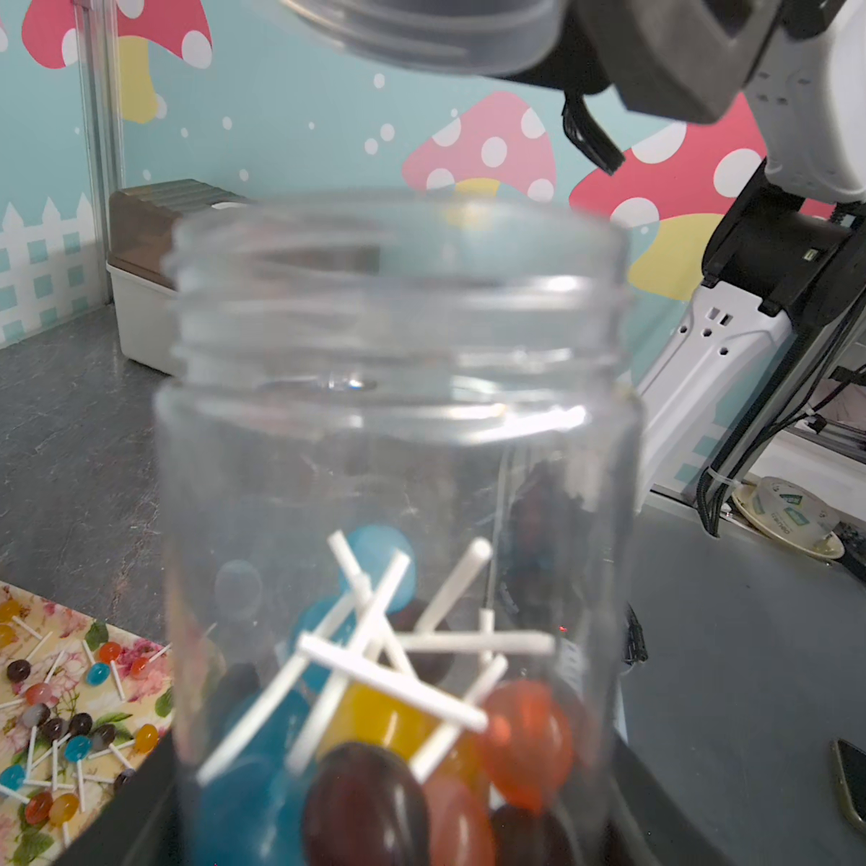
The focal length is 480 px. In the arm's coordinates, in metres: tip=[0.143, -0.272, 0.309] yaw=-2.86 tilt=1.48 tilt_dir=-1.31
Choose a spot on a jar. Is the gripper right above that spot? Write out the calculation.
Jar: at (399, 464)
Going straight down, the gripper lands at: (386, 693)
Gap right in the image ≈ -0.010 m (measured parallel to the ground, though from here the point appears right of the landing spot)
Gap up in the image ≈ -0.007 m (measured parallel to the ground, though from here the point appears above the landing spot)
Image right, in the arm's axes = (cos(yaw), sin(yaw)) = (cos(-2.86), sin(-2.86)) = (-0.961, -0.278)
Image up, in the arm's axes = (-sin(yaw), cos(yaw)) = (0.278, -0.961)
Move = gap right × image right + gap up × image up = -0.010 × (-0.961, -0.278) + (-0.007) × (0.278, -0.961) = (0.008, 0.010) m
New position = tip + move = (0.143, -0.272) + (0.008, 0.010) = (0.151, -0.262) m
Length of the move = √(0.008² + 0.010²) = 0.013 m
Lined up (within 0.02 m)? 0.013 < 0.02, so yes
